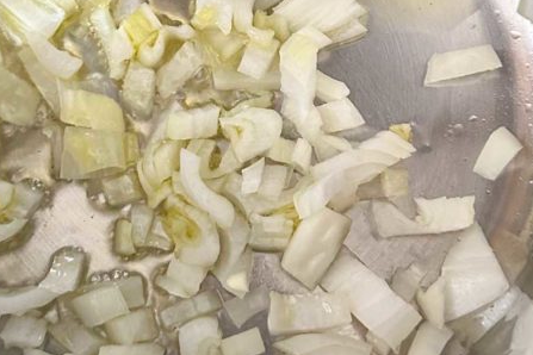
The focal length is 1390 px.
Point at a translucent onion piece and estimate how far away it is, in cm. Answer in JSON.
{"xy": [425, 216], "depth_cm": 30.0}
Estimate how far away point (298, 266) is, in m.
0.295
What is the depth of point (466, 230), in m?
0.300
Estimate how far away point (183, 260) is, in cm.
29.4
